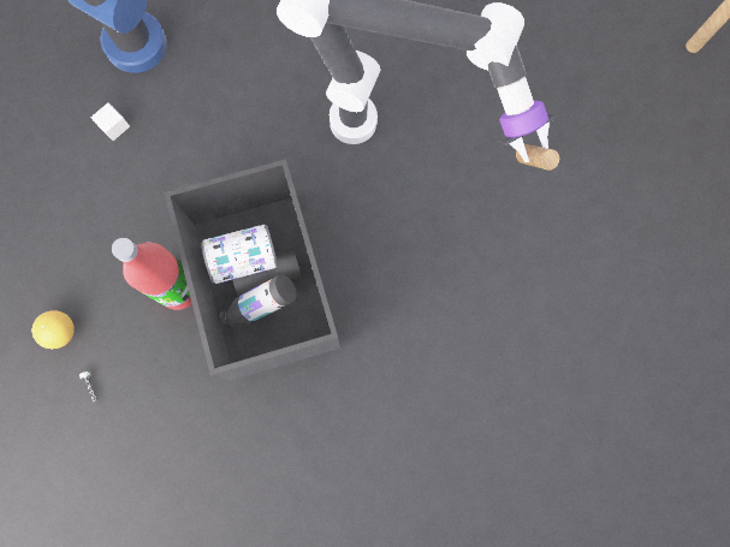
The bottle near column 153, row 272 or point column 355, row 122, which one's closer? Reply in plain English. Closer: the bottle near column 153, row 272
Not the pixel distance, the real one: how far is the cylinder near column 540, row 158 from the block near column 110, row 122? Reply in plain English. About 76.4 cm, straight-line.
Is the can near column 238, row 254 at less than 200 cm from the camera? yes
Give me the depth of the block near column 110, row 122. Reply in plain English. Roughly 124.2 cm.
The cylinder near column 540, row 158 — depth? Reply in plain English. Depth: 109.0 cm.
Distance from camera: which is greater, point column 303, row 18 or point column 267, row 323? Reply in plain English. Point column 267, row 323 is the more distant one.
